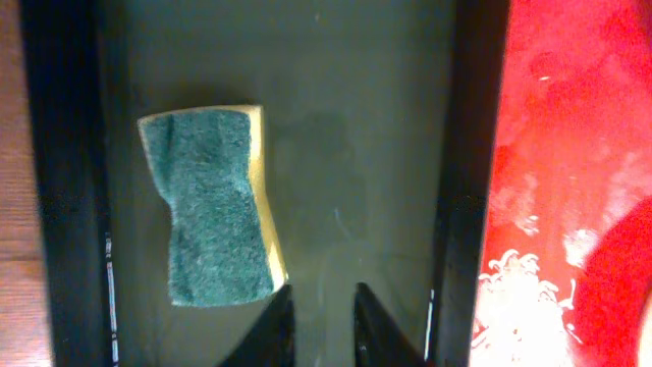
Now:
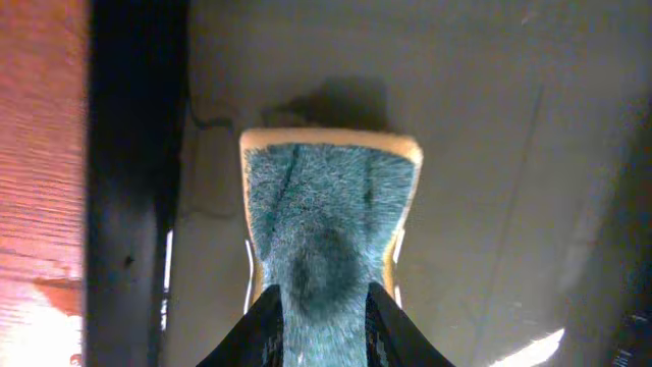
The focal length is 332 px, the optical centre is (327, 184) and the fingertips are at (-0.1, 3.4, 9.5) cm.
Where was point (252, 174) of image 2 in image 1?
[147, 137]
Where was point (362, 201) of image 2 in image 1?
[217, 143]
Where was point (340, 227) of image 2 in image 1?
[206, 162]
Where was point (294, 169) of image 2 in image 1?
[173, 130]
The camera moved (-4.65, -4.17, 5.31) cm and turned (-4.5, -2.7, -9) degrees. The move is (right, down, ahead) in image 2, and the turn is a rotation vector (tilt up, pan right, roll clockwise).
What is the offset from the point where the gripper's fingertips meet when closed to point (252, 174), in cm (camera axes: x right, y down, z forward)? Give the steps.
In image 1: (147, 137)
Lens distortion: small
Without the rotation = (147, 137) rotated by (4.5, 2.7, 9) degrees = (175, 85)
Disparity in y = 85 - 174 = -89 px
Pixels from centre = 85 - 184 = -99 px
Depth = (focal length * move down - pixels from centre * move ahead) / disparity = (332 * (-4.17) - (-99) * 5.31) / (-89) = (-1384.44 - (-525.69)) / (-89) = -858.75 / (-89) = 9.6 cm
Right of the camera = (x - centre x) * depth / focal length = (252 - 327) * 9.6 / 332 = -2.2 cm
Down from the camera = (y - centre y) * depth / focal length = (174 - 184) * 9.6 / 332 = -0.3 cm
Offset = (right, down, depth) - fingertips = (-2.2, -0.3, 9.6) - (-0.1, 3.4, 9.5) = (-2.1, -3.7, 0.1) cm
If I closed now, would that point be between the fingertips? no
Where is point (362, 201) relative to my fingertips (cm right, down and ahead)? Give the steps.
In image 1: (217, 143)
Lens distortion: small
Without the rotation = (217, 143) rotated by (4.5, 2.7, 9) degrees = (242, 101)
Disparity in x = 242 - 362 = -120 px
Pixels from centre = 242 - 327 = -85 px
Depth = (focal length * move right - pixels from centre * move ahead) / disparity = (332 * (-4.65) - (-85) * 5.31) / (-120) = (-1543.8 - (-451.35)) / (-120) = -1092.45 / (-120) = 9.1 cm
Right of the camera = (x - centre x) * depth / focal length = (362 - 327) * 9.1 / 332 = 1.0 cm
Down from the camera = (y - centre y) * depth / focal length = (201 - 184) * 9.1 / 332 = 0.5 cm
Offset = (right, down, depth) - fingertips = (1.0, 0.5, 9.1) - (-0.1, 3.4, 9.5) = (1.1, -2.9, -0.4) cm
If I closed now, would that point be between the fingertips? no
